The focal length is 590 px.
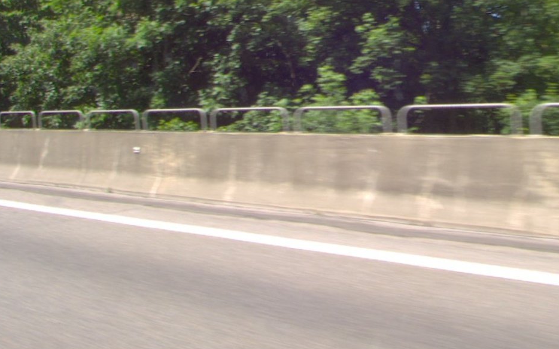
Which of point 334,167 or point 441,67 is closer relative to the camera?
point 334,167

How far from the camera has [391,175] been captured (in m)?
8.24

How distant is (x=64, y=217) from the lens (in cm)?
949

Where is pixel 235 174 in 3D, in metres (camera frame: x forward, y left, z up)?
(10.18, 0.72, 0.01)

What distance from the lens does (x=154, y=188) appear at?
11.4 m

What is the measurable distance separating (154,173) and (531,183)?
23.1 feet

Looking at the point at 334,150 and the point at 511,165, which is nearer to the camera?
the point at 511,165

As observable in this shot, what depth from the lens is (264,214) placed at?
30.0 feet

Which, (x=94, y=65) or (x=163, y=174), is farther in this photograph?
(x=94, y=65)

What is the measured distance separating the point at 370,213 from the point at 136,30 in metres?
15.5

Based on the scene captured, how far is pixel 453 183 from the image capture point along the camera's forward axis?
25.0ft

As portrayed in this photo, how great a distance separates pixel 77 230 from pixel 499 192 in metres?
5.62

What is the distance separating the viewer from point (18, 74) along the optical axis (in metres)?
22.6

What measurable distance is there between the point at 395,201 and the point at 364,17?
666cm

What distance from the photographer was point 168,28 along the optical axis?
18.9 m

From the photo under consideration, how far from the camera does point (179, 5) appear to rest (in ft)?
59.6

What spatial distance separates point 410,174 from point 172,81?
12450 mm

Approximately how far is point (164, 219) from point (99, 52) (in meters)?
13.3

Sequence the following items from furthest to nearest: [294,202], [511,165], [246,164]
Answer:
[246,164], [294,202], [511,165]

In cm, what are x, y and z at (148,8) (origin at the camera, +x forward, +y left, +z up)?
(2275, 496, 615)

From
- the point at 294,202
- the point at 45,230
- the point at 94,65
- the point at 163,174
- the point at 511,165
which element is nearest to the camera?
the point at 511,165

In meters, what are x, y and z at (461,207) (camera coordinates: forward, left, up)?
(7.57, -2.39, -0.41)

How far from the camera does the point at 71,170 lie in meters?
13.3
